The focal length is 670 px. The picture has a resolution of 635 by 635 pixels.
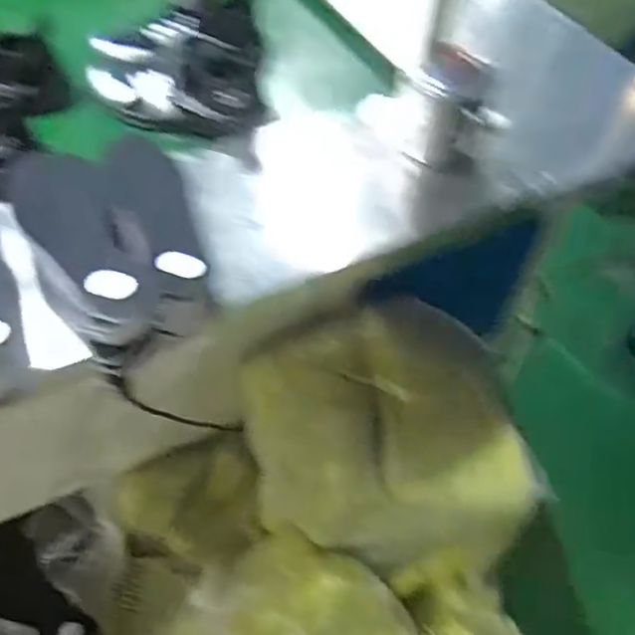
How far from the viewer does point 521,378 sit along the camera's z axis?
1595 millimetres

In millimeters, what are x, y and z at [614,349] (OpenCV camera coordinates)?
(710, 77, 1612)

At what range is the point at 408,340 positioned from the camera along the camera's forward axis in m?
0.938

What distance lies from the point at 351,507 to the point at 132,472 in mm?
402

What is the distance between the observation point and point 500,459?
832 mm

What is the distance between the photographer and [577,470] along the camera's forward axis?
1.506m

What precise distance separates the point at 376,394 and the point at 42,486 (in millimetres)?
496

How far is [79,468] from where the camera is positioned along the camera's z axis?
3.178ft

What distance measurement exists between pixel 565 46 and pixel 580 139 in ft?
0.438

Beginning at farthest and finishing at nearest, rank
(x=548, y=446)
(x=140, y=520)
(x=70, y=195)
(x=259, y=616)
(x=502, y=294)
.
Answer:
(x=548, y=446) > (x=502, y=294) > (x=140, y=520) > (x=259, y=616) > (x=70, y=195)

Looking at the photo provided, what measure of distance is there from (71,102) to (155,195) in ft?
1.081

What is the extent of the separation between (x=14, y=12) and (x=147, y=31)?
0.249 metres

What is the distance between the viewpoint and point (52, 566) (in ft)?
3.277

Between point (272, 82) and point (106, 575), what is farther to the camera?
point (272, 82)

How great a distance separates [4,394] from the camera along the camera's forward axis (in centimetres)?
56.3

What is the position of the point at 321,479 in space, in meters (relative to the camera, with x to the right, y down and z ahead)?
(0.006, 0.209, 0.871)

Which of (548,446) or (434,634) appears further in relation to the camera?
(548,446)

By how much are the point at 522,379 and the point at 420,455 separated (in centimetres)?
82.9

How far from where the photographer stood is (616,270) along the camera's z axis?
5.484ft

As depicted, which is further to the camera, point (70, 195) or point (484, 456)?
point (484, 456)

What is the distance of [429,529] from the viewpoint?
83.9cm

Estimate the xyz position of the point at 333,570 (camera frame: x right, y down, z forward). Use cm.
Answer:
(2.2, 33.6, 89.5)

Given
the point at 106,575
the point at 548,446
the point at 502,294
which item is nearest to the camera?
the point at 106,575
